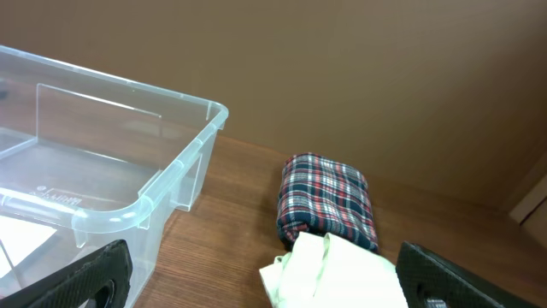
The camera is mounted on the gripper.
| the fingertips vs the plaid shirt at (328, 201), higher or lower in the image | lower |
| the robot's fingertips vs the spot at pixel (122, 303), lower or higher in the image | higher |
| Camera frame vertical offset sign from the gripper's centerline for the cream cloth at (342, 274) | down |
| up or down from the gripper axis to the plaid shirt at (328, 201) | down |
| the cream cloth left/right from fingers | right 6.9 cm |
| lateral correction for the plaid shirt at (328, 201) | right |
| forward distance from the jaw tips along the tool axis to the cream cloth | 12.5 cm |
